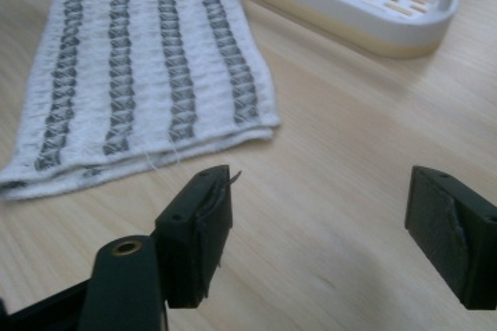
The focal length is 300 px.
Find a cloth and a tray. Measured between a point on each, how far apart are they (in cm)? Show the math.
Cloth: at (144, 82), depth ≈ 18.8 cm
Tray: at (385, 20), depth ≈ 18.1 cm
Difference in the image plane ≈ 15.3 cm
Depth difference = 18.8 - 18.1 = 0.7 cm
Distance = sqrt(difference in the image plane^2 + depth difference^2) = sqrt(15.3^2 + 0.7^2) = 15.3 cm
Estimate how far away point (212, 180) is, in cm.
8.7
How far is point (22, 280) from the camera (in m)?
0.127
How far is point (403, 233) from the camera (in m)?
0.135
